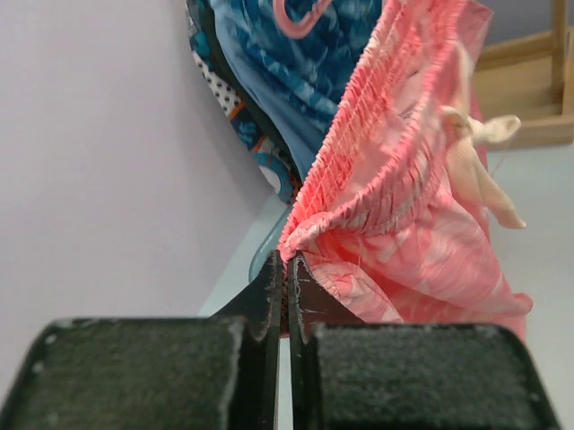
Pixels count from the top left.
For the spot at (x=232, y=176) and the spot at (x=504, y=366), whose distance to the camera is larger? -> spot at (x=232, y=176)
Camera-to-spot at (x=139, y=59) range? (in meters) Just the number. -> 0.642
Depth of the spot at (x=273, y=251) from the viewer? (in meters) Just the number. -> 0.141
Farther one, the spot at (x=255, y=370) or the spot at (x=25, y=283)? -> spot at (x=25, y=283)
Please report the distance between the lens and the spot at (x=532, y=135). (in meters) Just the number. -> 0.580
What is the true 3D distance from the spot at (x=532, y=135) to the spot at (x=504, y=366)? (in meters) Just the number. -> 0.687
